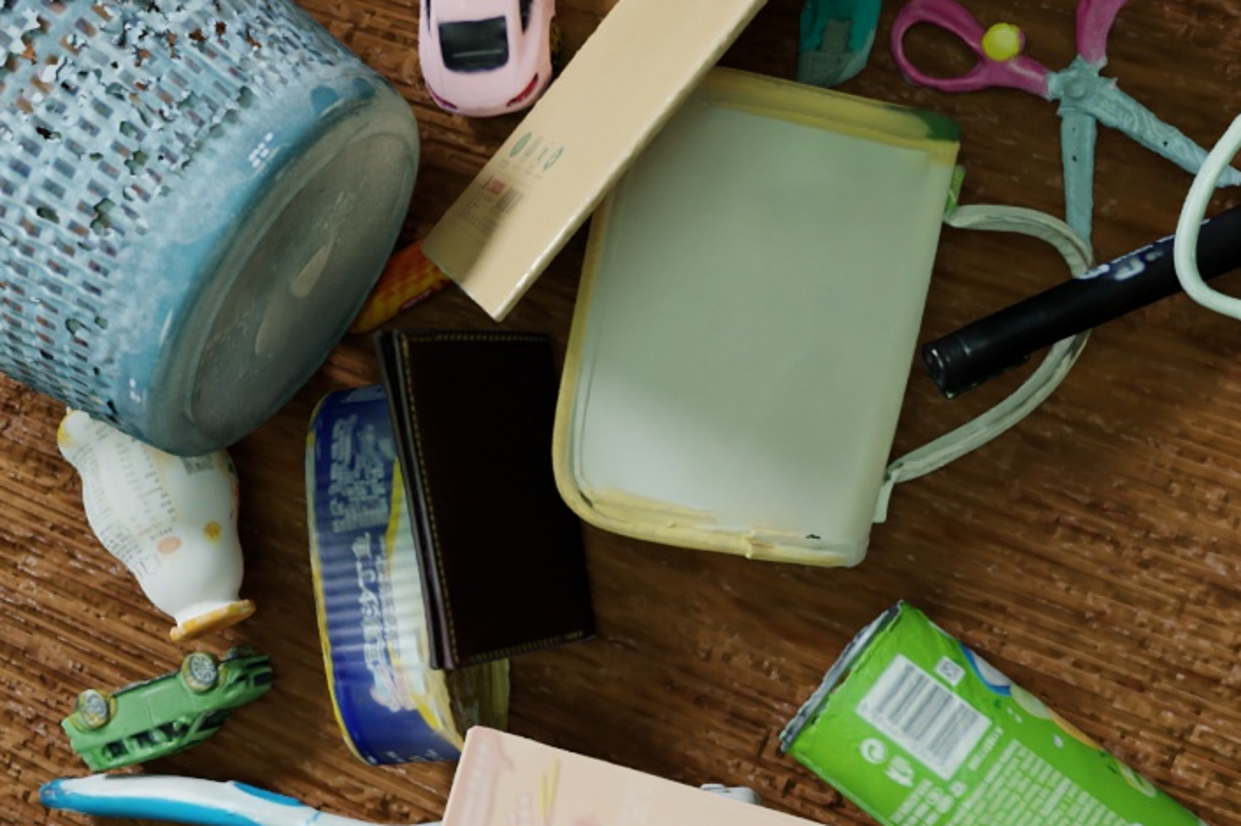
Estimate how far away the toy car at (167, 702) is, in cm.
66.5
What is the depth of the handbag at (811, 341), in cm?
57.5
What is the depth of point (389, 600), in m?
0.590
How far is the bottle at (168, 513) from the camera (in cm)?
65.2
